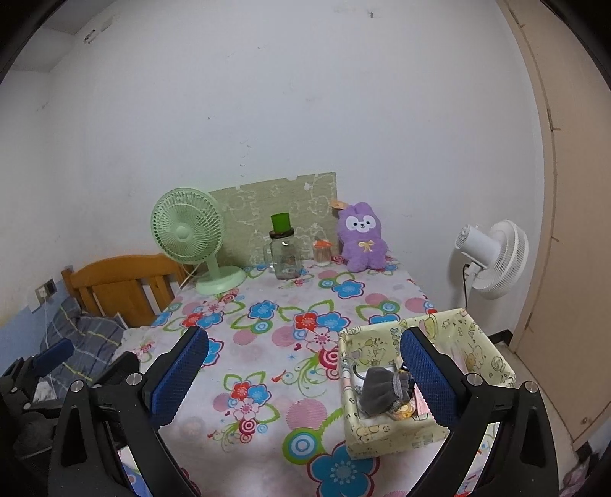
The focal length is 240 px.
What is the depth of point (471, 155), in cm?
65.6
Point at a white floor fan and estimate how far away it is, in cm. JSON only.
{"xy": [499, 254], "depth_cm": 57.8}
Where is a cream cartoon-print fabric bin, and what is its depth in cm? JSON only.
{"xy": [367, 346], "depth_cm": 30.7}
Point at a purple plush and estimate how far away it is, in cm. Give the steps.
Position in the image: (359, 226)
Edge pixels: (341, 241), (381, 233)
Size in pixels = √((381 − 341)² + (241 − 233)²) = 41 px
Real size ≈ 12.2 cm
Distance from the camera = focal length × real size ÷ size in pixels = 240 × 12.2 ÷ 41 = 71.4 cm
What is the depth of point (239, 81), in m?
0.587
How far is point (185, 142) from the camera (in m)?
0.662
